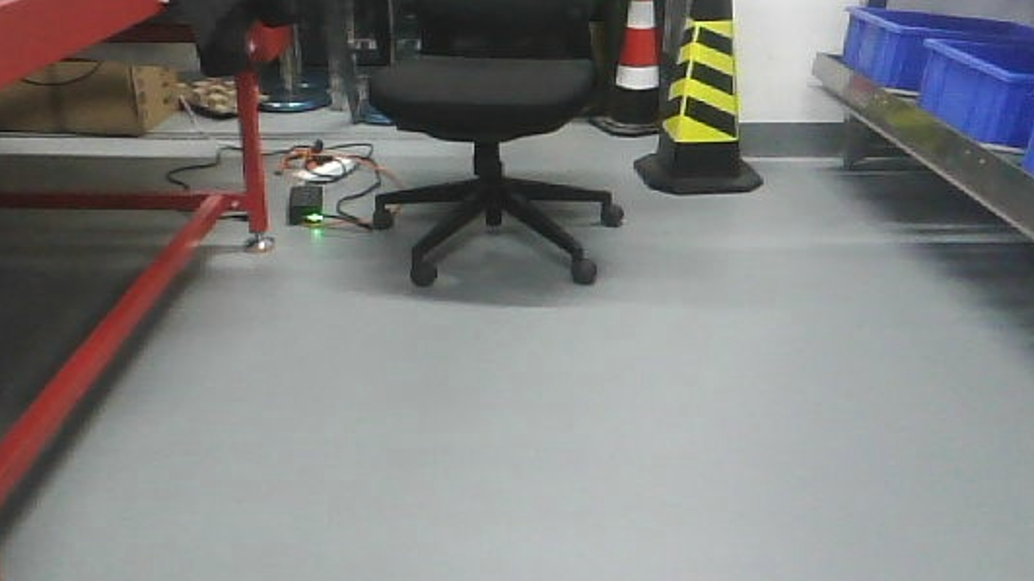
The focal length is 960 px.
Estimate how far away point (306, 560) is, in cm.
140.5
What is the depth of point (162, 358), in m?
1.959
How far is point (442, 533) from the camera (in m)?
1.449
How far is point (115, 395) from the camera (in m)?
1.829
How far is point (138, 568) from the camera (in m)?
1.394
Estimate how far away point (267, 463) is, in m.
1.620
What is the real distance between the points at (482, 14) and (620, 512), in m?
1.405
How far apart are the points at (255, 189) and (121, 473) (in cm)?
95.4
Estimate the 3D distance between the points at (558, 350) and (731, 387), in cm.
35.7
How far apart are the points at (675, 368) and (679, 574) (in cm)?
55.8
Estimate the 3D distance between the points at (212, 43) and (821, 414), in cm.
134.1
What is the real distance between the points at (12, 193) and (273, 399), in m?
1.162
